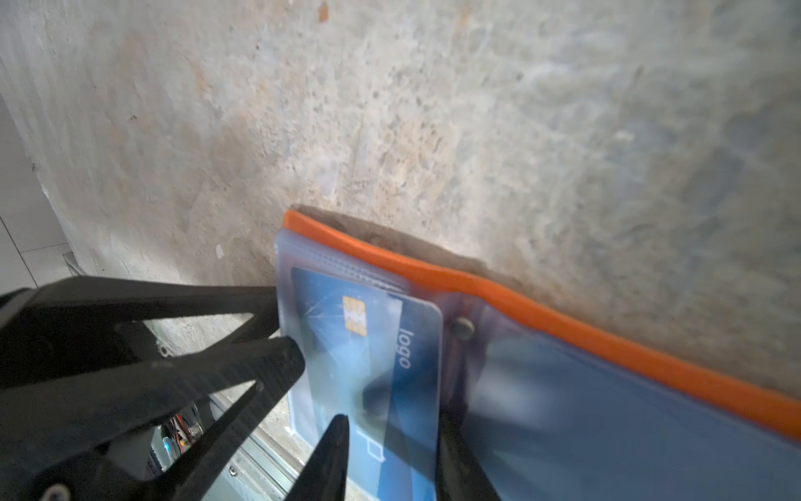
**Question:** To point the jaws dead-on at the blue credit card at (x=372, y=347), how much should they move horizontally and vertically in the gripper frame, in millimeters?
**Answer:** 3 to the left and 26 up

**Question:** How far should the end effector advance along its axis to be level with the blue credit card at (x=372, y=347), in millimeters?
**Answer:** 9

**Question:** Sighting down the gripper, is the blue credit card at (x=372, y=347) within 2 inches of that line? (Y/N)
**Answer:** Y

